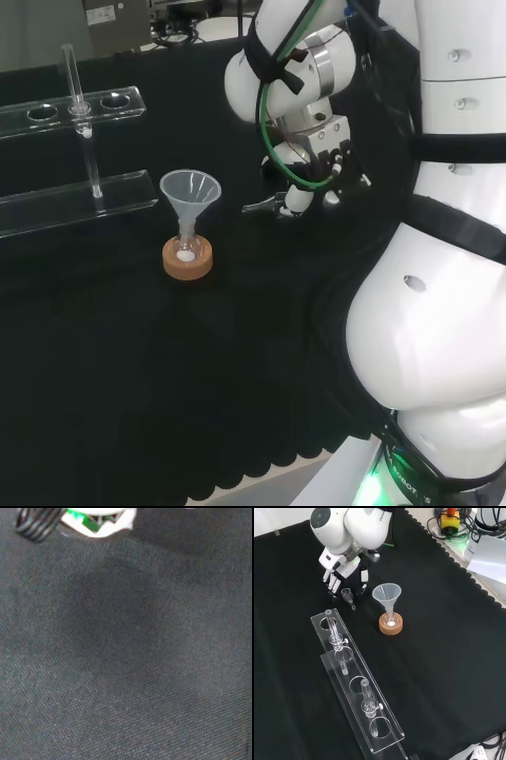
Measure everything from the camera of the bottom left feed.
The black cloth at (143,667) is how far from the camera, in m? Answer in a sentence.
The estimated depth of the black cloth at (143,667) from the camera is 0.115 meters.
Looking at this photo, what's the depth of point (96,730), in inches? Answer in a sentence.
From the lens, point (96,730) is about 4.2 inches away.
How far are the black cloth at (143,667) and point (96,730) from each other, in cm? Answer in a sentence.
The actual distance between the black cloth at (143,667) and point (96,730) is close to 2.6 centimeters.
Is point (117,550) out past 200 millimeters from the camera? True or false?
false
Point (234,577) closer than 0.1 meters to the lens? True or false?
false
